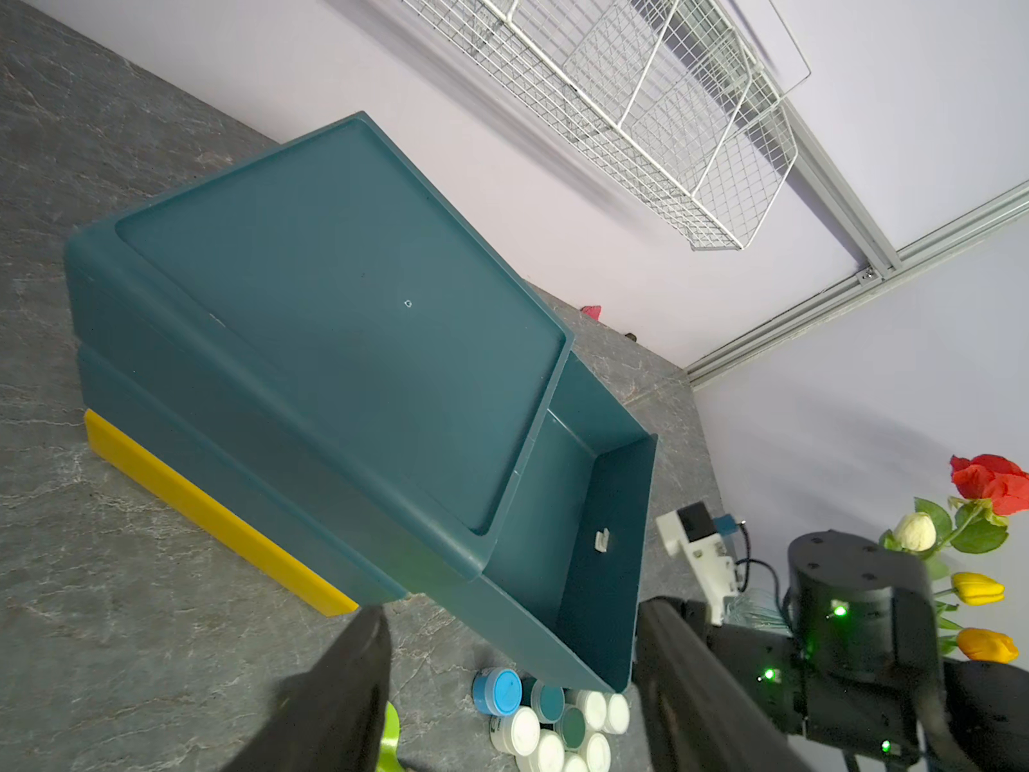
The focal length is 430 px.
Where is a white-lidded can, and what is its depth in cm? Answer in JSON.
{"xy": [514, 730], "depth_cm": 37.6}
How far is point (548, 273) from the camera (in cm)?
74.2
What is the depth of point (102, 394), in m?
0.219
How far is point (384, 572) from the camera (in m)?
0.241
